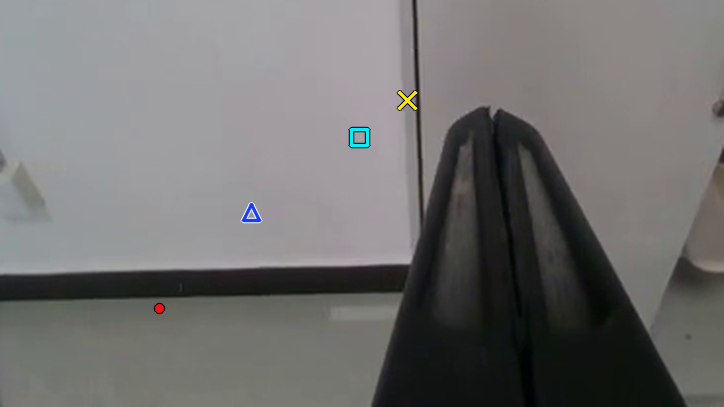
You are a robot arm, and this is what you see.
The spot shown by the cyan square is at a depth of 92.9 cm.
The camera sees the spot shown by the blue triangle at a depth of 105.8 cm.
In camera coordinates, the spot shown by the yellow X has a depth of 46.1 cm.
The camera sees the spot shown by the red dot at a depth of 121.8 cm.
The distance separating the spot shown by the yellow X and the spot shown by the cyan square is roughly 46.9 cm.
